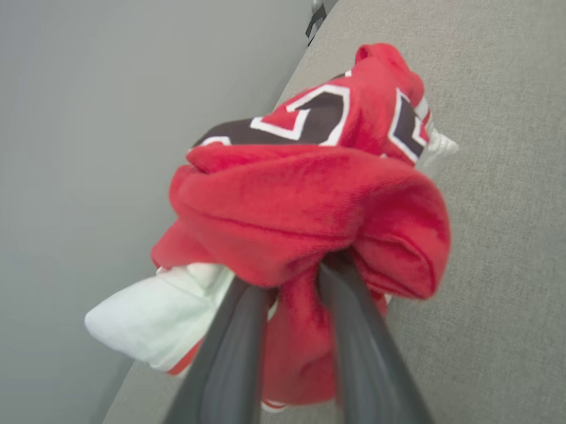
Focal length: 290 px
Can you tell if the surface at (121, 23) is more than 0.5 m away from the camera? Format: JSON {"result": false}
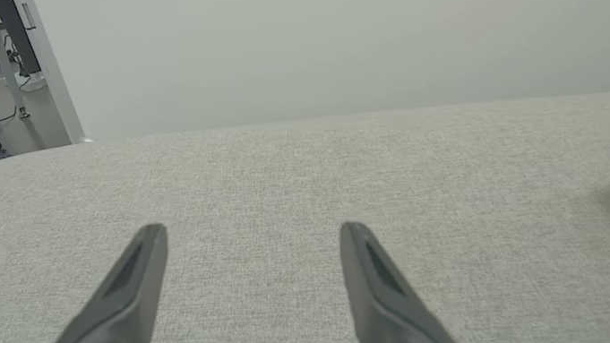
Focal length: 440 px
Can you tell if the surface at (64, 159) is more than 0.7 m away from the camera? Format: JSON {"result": false}
